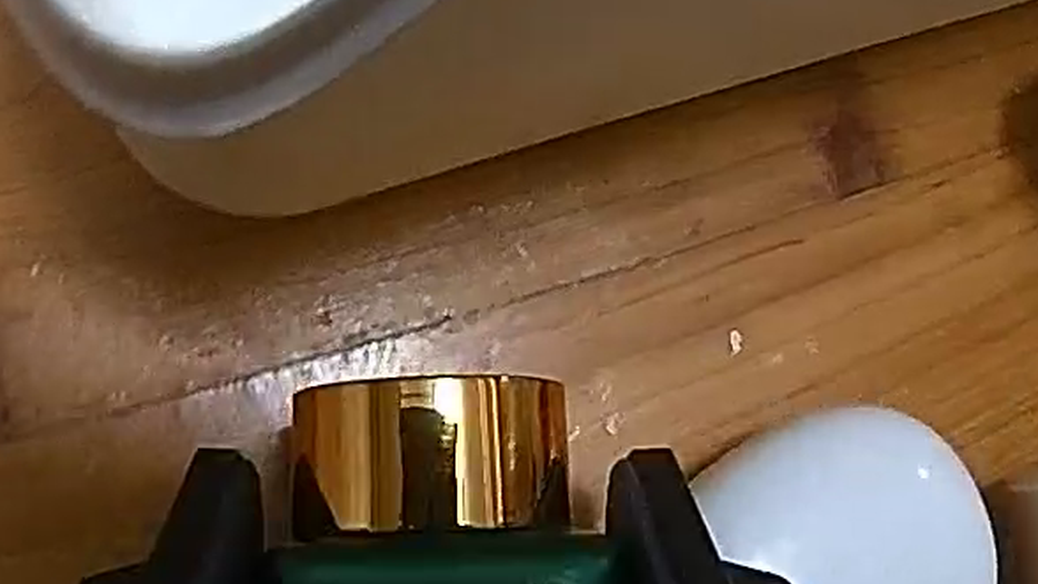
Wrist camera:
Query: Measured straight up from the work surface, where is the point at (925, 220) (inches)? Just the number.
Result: 0.0
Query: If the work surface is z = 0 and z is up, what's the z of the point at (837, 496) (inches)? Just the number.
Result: 0.8
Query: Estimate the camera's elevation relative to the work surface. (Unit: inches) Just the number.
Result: 5.4
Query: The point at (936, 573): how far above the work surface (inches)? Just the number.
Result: 0.9
